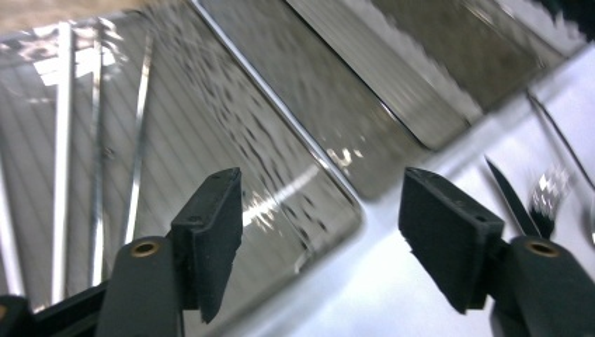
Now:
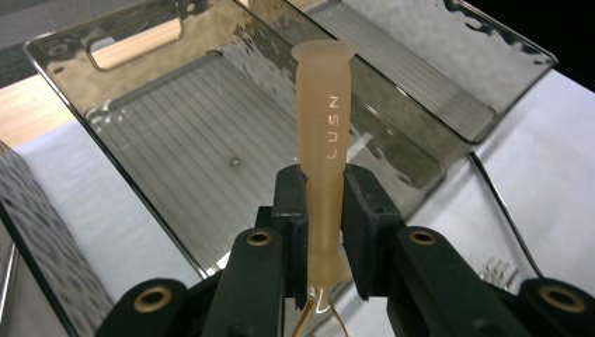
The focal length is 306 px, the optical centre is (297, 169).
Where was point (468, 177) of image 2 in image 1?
[529, 116]
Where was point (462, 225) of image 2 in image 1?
[525, 148]
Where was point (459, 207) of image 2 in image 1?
[523, 135]
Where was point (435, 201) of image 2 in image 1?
[500, 123]
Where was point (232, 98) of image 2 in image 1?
[328, 12]
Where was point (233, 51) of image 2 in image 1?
out of view
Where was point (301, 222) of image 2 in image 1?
on the gripper
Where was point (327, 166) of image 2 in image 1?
moved
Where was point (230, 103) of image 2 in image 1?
[327, 15]
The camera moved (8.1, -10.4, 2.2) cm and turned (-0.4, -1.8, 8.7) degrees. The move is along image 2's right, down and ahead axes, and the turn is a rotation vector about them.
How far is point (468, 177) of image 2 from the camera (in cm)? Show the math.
Match in image 1: (529, 116)
Lens distortion: small
Corrected for the turn = (529, 116) rotated by (0.4, 1.8, -8.7) degrees = (534, 76)
Disparity in y = 76 - 177 = -101 px
Pixels from centre = 76 - 169 = -93 px
Depth = (focal length * move down - pixels from centre * move ahead) / disparity = (306 * (-10.4) - (-93) * 2.2) / (-101) = (-3182.4 - (-204.6)) / (-101) = -2977.8 / (-101) = 29.5 cm
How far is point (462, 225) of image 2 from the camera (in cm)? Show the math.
Match in image 1: (525, 148)
Lens distortion: small
Corrected for the turn = (525, 148) rotated by (0.4, 1.8, -8.7) degrees = (534, 109)
Disparity in y = 109 - 225 = -116 px
Pixels from centre = 109 - 169 = -60 px
Depth = (focal length * move down - pixels from centre * move ahead) / disparity = (306 * (-10.4) - (-60) * 2.2) / (-116) = (-3182.4 - (-132)) / (-116) = -3050.4 / (-116) = 26.3 cm
